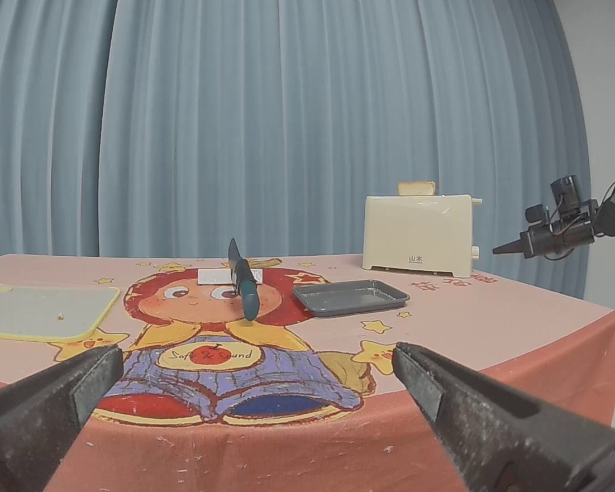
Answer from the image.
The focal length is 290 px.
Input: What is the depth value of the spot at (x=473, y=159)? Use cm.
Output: 144.4
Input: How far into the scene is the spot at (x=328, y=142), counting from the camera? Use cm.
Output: 122.8
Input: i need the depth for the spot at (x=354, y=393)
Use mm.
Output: 229
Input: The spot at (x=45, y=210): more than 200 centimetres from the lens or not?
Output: No
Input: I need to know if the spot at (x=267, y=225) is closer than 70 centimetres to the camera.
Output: No
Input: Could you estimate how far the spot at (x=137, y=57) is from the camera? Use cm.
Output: 98.1
